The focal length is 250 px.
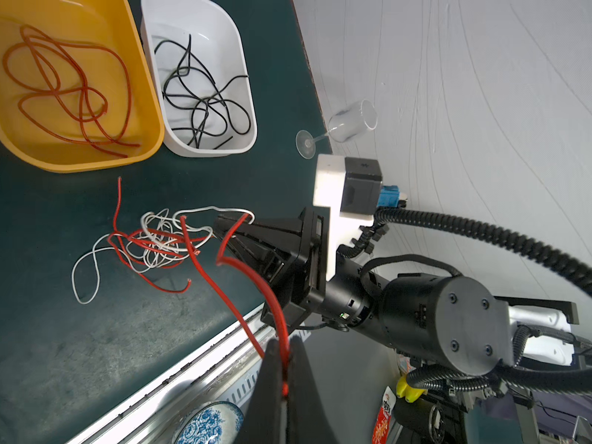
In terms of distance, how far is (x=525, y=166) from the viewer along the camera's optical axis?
1.625 ft

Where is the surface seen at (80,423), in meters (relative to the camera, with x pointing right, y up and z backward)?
(-0.265, -0.230, -0.293)

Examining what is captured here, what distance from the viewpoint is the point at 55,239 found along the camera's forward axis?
0.947 ft

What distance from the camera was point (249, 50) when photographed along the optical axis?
525mm

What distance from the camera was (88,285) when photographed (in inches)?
12.11

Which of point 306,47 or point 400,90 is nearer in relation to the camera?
point 400,90

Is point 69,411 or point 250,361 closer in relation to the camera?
point 69,411

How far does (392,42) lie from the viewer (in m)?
0.56

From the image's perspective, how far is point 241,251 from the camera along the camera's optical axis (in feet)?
0.74

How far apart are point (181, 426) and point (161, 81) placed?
18.76 inches

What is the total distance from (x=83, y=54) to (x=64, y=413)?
0.43 m

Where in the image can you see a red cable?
[250,272]

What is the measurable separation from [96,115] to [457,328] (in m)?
0.46

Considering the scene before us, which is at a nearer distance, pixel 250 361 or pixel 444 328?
pixel 444 328

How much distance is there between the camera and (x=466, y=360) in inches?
6.52

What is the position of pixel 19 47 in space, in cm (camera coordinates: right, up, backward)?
(-33.8, 19.9, -27.5)

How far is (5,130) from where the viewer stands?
0.24m

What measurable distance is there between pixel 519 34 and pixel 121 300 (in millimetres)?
754
